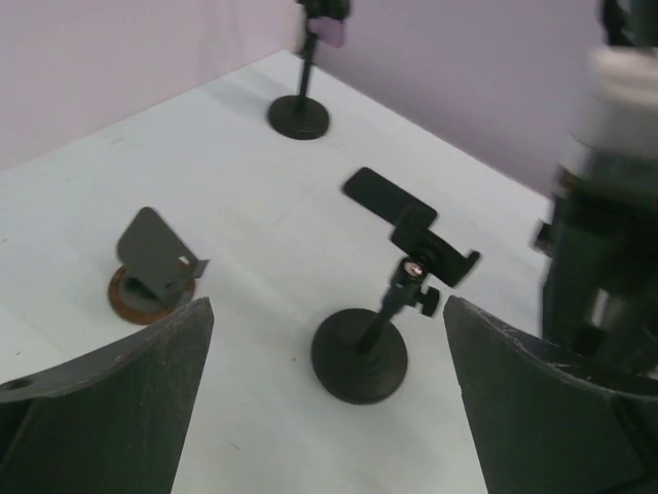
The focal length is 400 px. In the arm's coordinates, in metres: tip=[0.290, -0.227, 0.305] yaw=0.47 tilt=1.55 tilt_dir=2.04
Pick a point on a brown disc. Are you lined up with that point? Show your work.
Brown disc: pixel (124, 311)
Where the gripper would land, going straight down: (274, 459)
Error right in the image: about -0.174 m
Error up in the image: about 0.138 m
Image right, in the arm's axes = (cos(yaw), sin(yaw)) = (cos(0.47), sin(0.47)) = (0.892, 0.453)
Image up, in the arm's axes = (-sin(yaw), cos(yaw)) = (-0.453, 0.892)
Move = error right * image right + error up * image up = -0.174 * (0.892, 0.453) + 0.138 * (-0.453, 0.892) = (-0.218, 0.044) m
Goal = tip + move = (0.290, -0.227) + (-0.218, 0.044) = (0.072, -0.183) m
Distance to move = sqrt((-0.218)^2 + 0.044^2) = 0.222 m
Lined up (within 0.02 m)? 0.222 >= 0.02, so no
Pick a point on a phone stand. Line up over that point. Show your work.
Phone stand: pixel (154, 283)
Where the gripper would land, going straight down: (274, 459)
Error right in the image: about -0.136 m
Error up in the image: about 0.142 m
Image right, in the arm's axes = (cos(yaw), sin(yaw)) = (cos(0.47), sin(0.47)) = (0.892, 0.453)
Image up, in the arm's axes = (-sin(yaw), cos(yaw)) = (-0.453, 0.892)
Move = error right * image right + error up * image up = -0.136 * (0.892, 0.453) + 0.142 * (-0.453, 0.892) = (-0.186, 0.065) m
Goal = tip + move = (0.290, -0.227) + (-0.186, 0.065) = (0.104, -0.162) m
Distance to move = sqrt((-0.186)^2 + 0.065^2) = 0.197 m
Lined up to begin with (within 0.02 m)? 0.197 >= 0.02, so no
